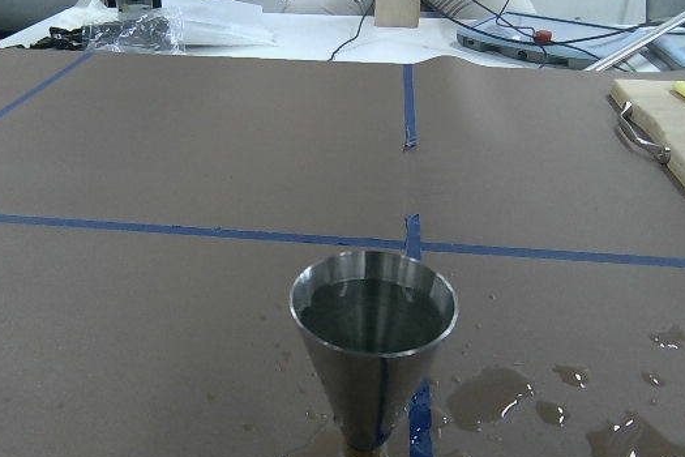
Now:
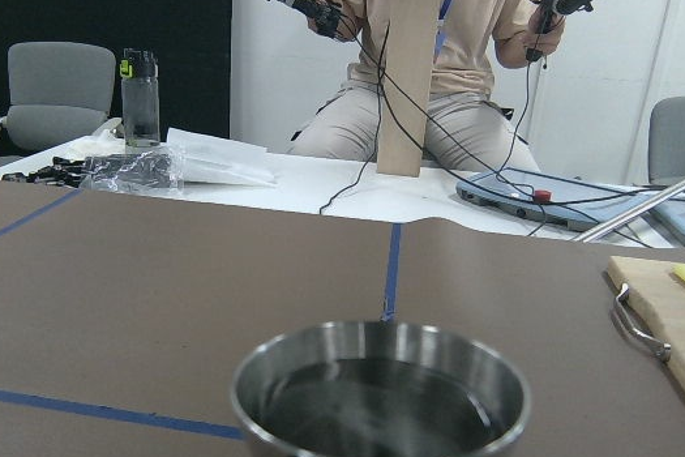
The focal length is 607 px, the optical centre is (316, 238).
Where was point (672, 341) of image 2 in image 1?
[672, 145]
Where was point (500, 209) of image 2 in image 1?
[501, 53]
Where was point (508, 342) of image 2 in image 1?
[523, 157]
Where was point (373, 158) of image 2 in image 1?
[371, 11]
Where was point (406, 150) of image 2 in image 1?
[404, 0]
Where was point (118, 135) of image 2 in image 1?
[106, 4]
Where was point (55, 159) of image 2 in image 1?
[52, 30]
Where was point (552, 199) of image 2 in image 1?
[553, 38]
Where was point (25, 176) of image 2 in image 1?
[27, 48]
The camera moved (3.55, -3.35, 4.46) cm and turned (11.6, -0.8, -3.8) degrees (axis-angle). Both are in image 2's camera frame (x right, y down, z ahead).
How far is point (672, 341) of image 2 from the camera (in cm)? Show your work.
Match in image 1: (672, 145)
Lens distortion: small
Without the rotation = (672, 145) rotated by (-11.6, 0.8, 3.8) degrees = (682, 292)
Disparity in y = 292 - 341 = -49 px
Pixels from centre = 292 - 238 = 54 px
Depth = (focal length · move down - pixels from centre · move ahead) / disparity = (607 · (-3.35) - 54 · 4.46) / (-49) = (-2033.45 - 240.84) / (-49) = -2274.29 / (-49) = 46.4 cm
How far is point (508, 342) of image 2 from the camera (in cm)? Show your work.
Match in image 1: (523, 157)
Lens distortion: small
Without the rotation = (523, 157) rotated by (-11.6, 0.8, 3.8) degrees = (532, 294)
Disparity in y = 294 - 342 = -48 px
Pixels from centre = 294 - 238 = 56 px
Depth = (focal length · move down - pixels from centre · move ahead) / disparity = (607 · (-3.35) - 56 · 4.46) / (-48) = (-2033.45 - 249.76) / (-48) = -2283.21 / (-48) = 47.6 cm
